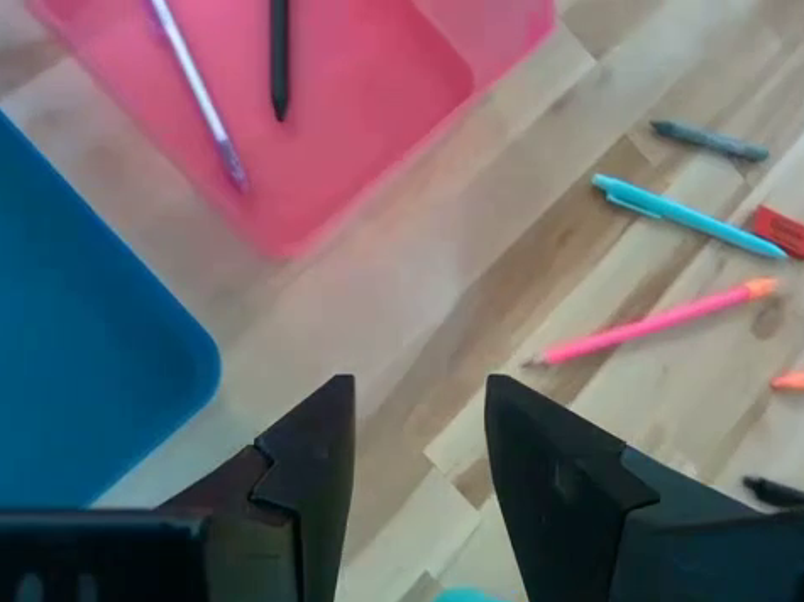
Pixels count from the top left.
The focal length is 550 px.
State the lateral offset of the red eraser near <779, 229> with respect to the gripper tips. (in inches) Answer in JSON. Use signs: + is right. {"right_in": 10}
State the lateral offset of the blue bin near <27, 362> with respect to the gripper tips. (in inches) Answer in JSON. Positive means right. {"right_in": -7}
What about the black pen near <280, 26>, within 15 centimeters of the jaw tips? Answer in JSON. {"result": false}
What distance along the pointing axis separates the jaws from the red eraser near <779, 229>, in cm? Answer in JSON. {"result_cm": 26}
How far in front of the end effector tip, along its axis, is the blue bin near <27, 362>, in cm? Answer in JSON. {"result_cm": 13}
